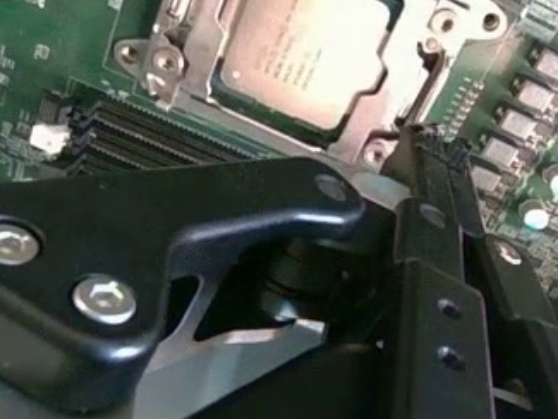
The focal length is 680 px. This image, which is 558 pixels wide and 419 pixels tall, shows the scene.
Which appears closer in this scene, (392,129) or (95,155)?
(392,129)

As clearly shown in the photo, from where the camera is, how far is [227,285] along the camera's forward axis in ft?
0.36

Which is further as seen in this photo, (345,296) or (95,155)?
(95,155)

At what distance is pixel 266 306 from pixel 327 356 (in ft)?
0.08

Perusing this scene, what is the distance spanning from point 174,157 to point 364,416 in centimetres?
16.4

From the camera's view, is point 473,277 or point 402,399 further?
point 473,277

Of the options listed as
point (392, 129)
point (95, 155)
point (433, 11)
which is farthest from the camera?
point (95, 155)

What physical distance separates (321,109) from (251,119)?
0.02 meters

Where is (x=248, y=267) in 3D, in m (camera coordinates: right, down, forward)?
(-0.005, 0.009, 0.109)

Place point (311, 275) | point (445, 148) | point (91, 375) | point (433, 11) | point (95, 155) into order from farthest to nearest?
point (95, 155) → point (433, 11) → point (445, 148) → point (311, 275) → point (91, 375)

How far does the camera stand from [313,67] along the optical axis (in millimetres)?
201

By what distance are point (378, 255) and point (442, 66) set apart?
0.10 m

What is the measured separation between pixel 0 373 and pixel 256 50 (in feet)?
0.47

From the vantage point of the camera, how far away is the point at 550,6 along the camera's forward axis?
188mm

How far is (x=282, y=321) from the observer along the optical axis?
11.0 cm

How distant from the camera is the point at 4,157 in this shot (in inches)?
9.56

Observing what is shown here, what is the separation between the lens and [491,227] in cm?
22.6

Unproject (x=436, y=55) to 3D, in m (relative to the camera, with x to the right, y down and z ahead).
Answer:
(0.047, -0.046, 0.198)

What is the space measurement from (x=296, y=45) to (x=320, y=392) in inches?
5.42

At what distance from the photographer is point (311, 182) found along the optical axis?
0.11m

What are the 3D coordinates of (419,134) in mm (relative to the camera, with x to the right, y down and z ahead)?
(33, -18, 157)

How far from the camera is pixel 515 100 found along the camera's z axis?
0.652ft

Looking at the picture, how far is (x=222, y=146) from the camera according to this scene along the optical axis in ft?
0.74
